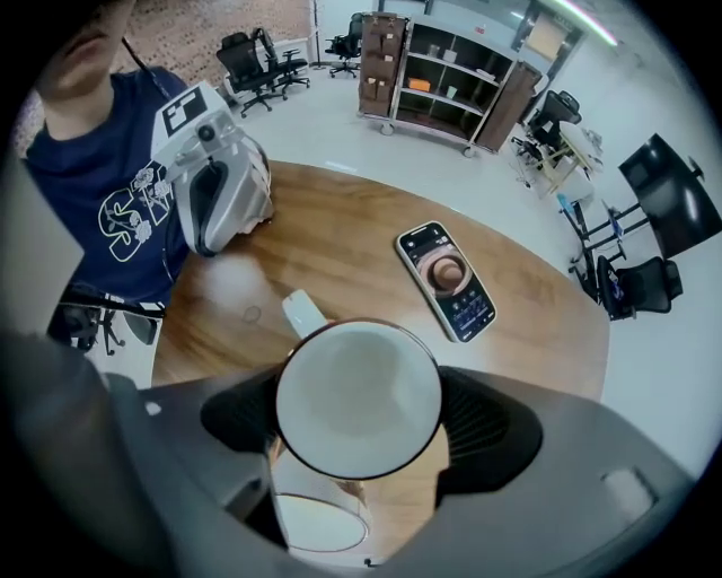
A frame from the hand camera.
camera-to-pixel <295, 241> distance: 20.5 centimeters
front-most of pixel <469, 148>, pixel <475, 277>: Pixel <475, 277>
more distant: pixel <467, 177> or pixel <401, 297>: Pixel <467, 177>
dist pixel <402, 160> to pixel <295, 241>: 140.0 centimeters
pixel <402, 160> depth: 116.8 centimeters
